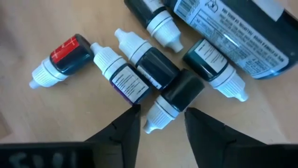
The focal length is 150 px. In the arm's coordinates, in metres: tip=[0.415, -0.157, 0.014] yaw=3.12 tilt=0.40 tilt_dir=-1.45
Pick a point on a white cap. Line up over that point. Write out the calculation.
White cap: at (161, 113)
Going straight down, the gripper lands at: (163, 111)
Error right in the image: about -0.002 m
Error up in the image: about 0.001 m
Image right, in the arm's axes = (cos(yaw), sin(yaw)) = (cos(3.12), sin(3.12)) = (-1.000, 0.022)
Image up, in the arm's axes = (-sin(yaw), cos(yaw)) = (-0.022, -1.000)
Move = error right * image right + error up * image up = -0.002 * (-1.000, 0.022) + 0.001 * (-0.022, -1.000) = (0.002, -0.001) m
New position = tip + move = (0.415, -0.157) + (0.002, -0.001) = (0.417, -0.158) m
Length of the move = sqrt(0.002^2 + (-0.001)^2) = 0.002 m
Lined up before the move (within 0.02 m)? 0.002 < 0.02, so yes
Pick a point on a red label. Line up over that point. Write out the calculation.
Red label: at (65, 49)
Going straight down, the gripper lands at: (163, 111)
Error right in the image: about -0.064 m
Error up in the image: about 0.042 m
Image right, in the arm's axes = (cos(yaw), sin(yaw)) = (cos(3.12), sin(3.12)) = (-1.000, 0.022)
Image up, in the arm's axes = (-sin(yaw), cos(yaw)) = (-0.022, -1.000)
Move = error right * image right + error up * image up = -0.064 * (-1.000, 0.022) + 0.042 * (-0.022, -1.000) = (0.063, -0.043) m
New position = tip + move = (0.415, -0.157) + (0.063, -0.043) = (0.478, -0.200) m
Length of the move = sqrt(0.063^2 + (-0.043)^2) = 0.076 m
Lined up before the move (within 0.02 m)? 0.076 >= 0.02, so no
